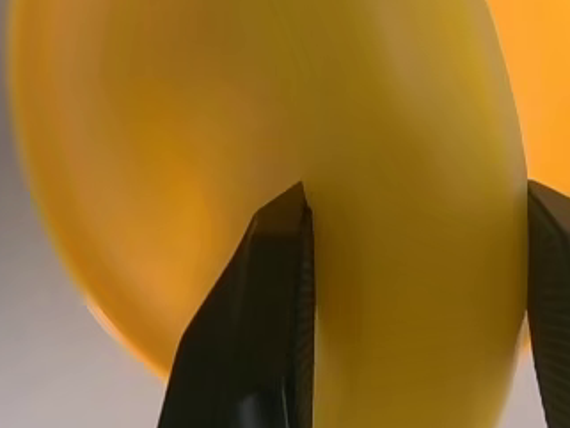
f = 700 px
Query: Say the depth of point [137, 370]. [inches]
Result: About 7.1 inches from the camera.
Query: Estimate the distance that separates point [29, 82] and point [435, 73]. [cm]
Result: It comes to 10.1 centimetres.
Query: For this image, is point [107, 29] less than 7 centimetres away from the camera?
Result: no
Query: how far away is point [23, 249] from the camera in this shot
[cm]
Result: 16.8 centimetres or so.
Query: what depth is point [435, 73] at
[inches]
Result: Looks like 3.9 inches.
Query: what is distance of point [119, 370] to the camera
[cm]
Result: Approximately 17.9 centimetres.
